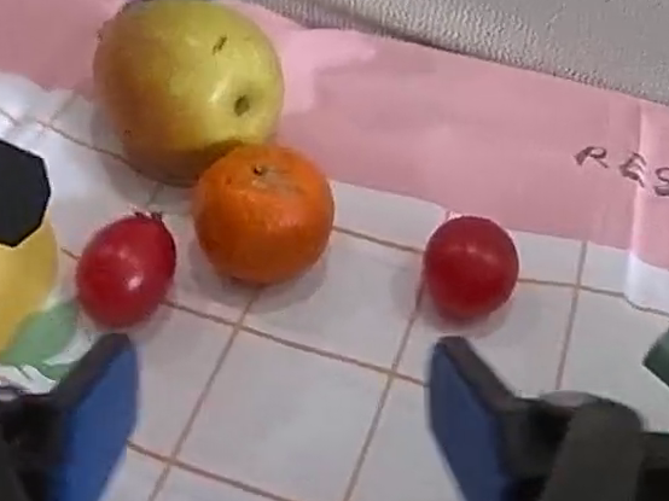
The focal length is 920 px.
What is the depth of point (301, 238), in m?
0.270
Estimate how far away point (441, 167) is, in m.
0.326
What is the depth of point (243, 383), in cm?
25.8
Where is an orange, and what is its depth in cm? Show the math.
Position in the image: (265, 211)
Endpoints: (259, 144), (267, 288)
Size in the image = sqrt((267 - 259)^2 + (288 - 144)^2) = 144 px
Physical size ≈ 4.4 cm
Depth = focal length * physical size / size in the image = 920 * 4.4 / 144 = 28.1 cm
